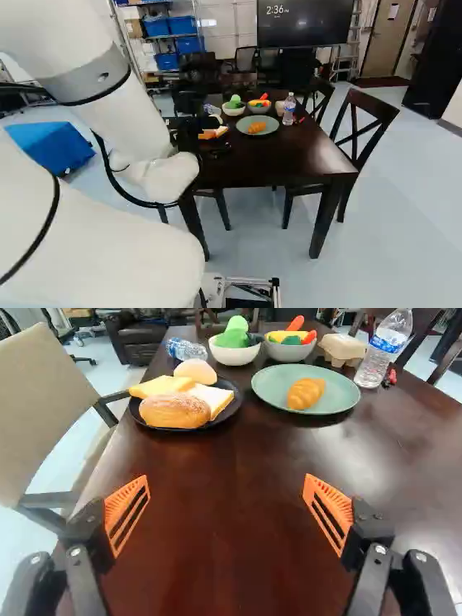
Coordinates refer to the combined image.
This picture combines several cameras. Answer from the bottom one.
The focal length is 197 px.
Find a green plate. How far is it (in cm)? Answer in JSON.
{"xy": [268, 385], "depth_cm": 50.6}
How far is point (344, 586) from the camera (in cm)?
19.6
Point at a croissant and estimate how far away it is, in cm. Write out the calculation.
Pixel: (307, 393)
Opposite edges: (287, 394), (322, 394)
Size in pixels = 322 - 287 = 35 px
True size ≈ 7.5 cm
Distance from the camera = focal length · true size / size in pixels = 197 · 7.5 / 35 = 42.2 cm
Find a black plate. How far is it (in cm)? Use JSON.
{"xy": [236, 406], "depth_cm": 42.9}
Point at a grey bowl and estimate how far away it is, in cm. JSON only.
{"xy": [288, 351], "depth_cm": 59.2}
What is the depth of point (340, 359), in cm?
58.4
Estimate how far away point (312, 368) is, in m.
0.57
